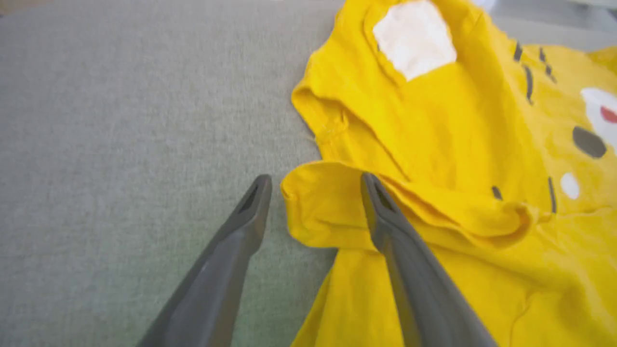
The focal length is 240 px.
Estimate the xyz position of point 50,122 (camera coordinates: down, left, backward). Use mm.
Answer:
(-27, 162, -141)

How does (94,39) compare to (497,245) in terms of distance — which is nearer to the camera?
(497,245)

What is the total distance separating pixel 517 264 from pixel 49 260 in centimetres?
22.7

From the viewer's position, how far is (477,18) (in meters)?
0.185

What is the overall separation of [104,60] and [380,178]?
20.4 centimetres

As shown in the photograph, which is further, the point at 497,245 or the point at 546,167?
the point at 546,167

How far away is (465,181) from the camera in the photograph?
140 mm

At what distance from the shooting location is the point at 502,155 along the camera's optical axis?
150 millimetres

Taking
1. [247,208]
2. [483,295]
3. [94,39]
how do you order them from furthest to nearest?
[94,39] → [483,295] → [247,208]

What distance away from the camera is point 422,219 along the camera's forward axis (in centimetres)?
10.5

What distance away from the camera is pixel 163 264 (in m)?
0.113

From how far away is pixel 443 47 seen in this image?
17.3 centimetres

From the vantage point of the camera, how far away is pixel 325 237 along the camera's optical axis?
118 millimetres

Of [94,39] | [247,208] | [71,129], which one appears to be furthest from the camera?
[94,39]

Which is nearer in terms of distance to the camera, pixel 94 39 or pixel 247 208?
pixel 247 208

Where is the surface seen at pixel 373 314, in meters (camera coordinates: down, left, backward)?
(0.065, -0.029, -0.101)

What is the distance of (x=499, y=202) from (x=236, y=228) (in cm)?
11.3

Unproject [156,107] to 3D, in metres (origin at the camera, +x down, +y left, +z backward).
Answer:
(-0.037, 0.096, -0.148)

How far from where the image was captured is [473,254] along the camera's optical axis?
10.6 cm

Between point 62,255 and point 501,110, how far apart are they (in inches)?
10.77

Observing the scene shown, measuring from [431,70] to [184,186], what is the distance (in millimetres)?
181

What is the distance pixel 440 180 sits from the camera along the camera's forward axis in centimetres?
14.1
